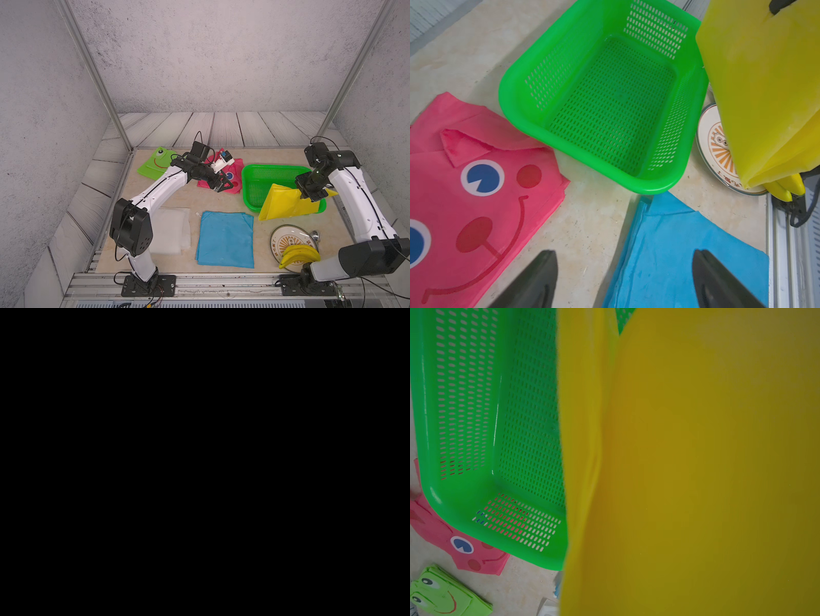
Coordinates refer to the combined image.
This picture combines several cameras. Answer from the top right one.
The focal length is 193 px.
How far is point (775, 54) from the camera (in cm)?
19.1
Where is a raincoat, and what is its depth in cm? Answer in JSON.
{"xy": [784, 81], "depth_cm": 18.1}
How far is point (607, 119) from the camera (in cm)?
36.3
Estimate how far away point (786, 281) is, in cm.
32.5
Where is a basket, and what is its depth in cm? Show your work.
Position in the image: (546, 81)
Endpoints: (541, 37), (698, 122)
Size in the image = √((698 − 541)² + (122 − 37)²) = 179 px
Actual size ≈ 26.2 cm
Distance from the camera = focal length × actual size ÷ size in the image = 193 × 26.2 ÷ 179 = 28.2 cm
